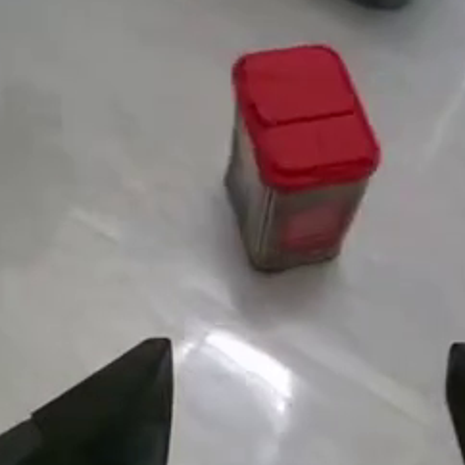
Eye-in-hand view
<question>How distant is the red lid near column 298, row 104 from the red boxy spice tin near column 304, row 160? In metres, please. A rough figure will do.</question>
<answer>I'd say 0.02 m.</answer>
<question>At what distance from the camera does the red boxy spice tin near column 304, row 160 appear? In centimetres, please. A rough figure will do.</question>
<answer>The camera is 24 cm from the red boxy spice tin near column 304, row 160.</answer>
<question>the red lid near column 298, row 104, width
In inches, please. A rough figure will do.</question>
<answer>My estimate is 2 in.</answer>
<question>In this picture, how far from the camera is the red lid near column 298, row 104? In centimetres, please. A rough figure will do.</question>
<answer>I'd say 24 cm.</answer>
